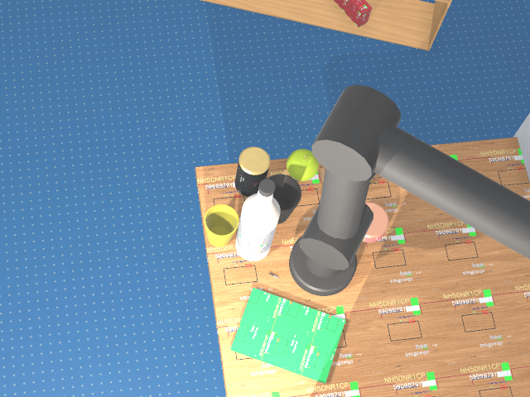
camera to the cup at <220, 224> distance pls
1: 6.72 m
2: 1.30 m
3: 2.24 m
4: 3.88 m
3: 2.24 m

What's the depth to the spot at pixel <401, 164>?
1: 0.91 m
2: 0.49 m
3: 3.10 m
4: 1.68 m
4: 1.68 m

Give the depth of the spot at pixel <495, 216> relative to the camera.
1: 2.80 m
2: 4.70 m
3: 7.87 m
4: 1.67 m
4: 1.67 m

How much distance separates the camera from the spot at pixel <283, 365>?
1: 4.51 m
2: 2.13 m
2: 2.13 m

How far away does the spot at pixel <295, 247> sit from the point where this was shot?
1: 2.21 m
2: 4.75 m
1: 2.21 m

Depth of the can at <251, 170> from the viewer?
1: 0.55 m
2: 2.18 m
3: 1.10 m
2: 2.18 m

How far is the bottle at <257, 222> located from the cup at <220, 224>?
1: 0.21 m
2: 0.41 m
1: 0.21 m

